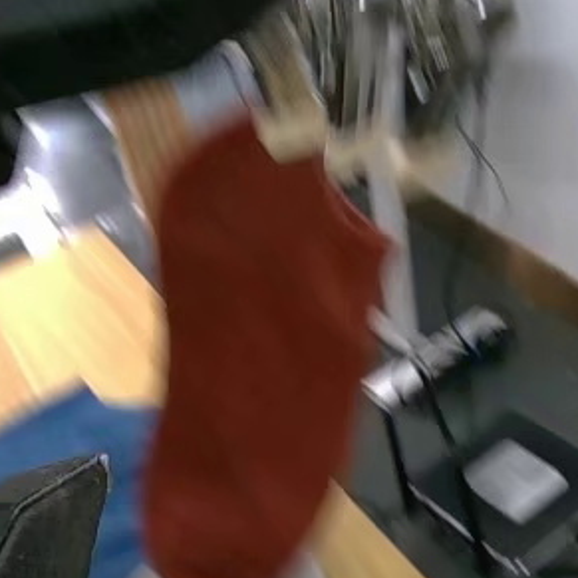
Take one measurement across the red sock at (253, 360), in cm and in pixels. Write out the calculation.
True size ≈ 7.3 cm
Edge pixels: (170, 357), (368, 365)
Size in pixels = √((368 − 170)² + (365 − 357)²) = 198 px
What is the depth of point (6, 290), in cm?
60.7
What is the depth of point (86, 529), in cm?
9.6
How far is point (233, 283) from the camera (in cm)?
26.3
